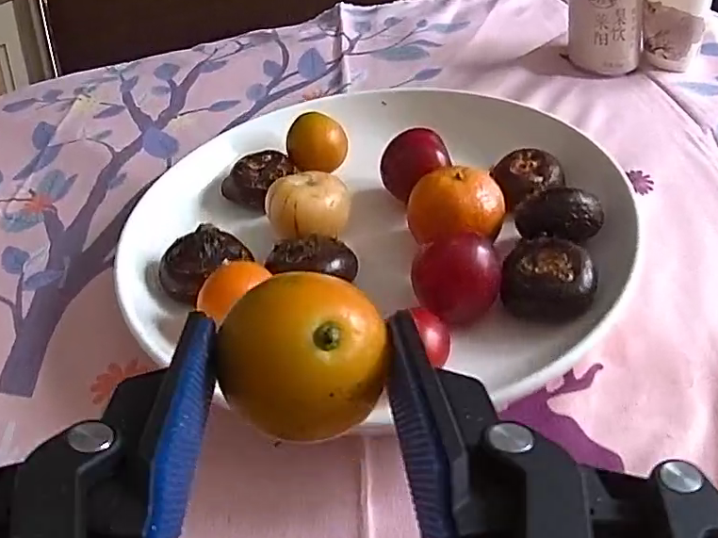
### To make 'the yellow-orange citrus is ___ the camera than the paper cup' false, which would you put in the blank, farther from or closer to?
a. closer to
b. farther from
b.

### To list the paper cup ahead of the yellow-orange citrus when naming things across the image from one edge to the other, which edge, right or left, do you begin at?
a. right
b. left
a.

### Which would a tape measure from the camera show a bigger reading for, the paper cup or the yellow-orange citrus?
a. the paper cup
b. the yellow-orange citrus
a.

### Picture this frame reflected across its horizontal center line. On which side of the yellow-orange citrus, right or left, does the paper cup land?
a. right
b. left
a.

